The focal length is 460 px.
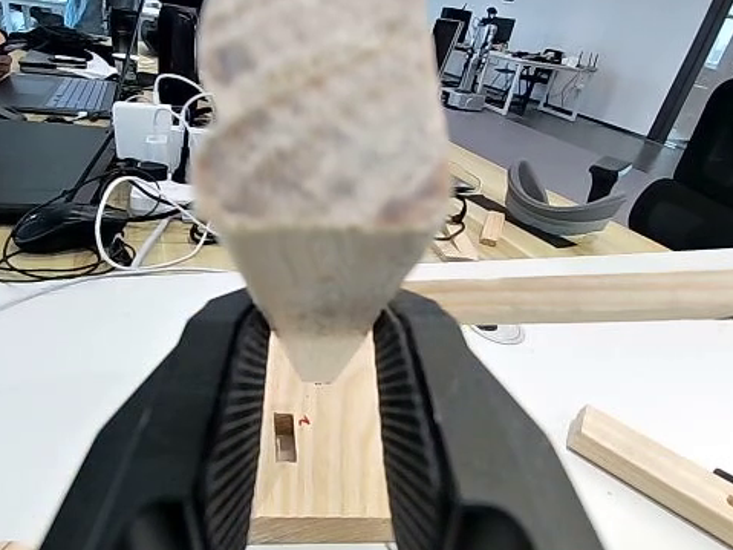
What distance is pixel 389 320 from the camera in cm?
7.8

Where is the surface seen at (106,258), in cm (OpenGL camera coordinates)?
(-27.2, 1.8, -46.1)

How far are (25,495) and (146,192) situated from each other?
15.77 inches

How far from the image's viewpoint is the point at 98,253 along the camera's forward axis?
0.478 m

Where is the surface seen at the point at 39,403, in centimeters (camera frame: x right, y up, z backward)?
(-23.2, -9.1, -30.8)

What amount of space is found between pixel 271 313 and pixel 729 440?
498 millimetres

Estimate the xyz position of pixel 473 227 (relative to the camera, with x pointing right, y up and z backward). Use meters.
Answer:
(0.170, 0.077, -0.767)

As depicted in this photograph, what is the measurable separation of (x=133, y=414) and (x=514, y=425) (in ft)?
0.165

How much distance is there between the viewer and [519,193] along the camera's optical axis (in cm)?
78.7

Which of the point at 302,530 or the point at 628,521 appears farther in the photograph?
the point at 628,521

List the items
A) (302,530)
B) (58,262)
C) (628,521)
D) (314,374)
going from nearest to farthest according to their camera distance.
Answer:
(314,374) → (302,530) → (628,521) → (58,262)

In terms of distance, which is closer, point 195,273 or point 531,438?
point 531,438

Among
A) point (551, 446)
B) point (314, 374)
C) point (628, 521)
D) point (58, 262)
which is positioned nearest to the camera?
point (551, 446)

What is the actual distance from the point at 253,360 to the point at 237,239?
2.7 centimetres

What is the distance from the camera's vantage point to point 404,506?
66mm

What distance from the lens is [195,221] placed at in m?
0.574

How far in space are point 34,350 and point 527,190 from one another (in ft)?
2.439

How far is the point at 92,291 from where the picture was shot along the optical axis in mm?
430

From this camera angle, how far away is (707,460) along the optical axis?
1.304 ft

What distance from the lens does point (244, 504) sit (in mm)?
66

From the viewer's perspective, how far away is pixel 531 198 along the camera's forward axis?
822mm

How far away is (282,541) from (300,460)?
0.045m

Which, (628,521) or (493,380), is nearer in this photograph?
(493,380)
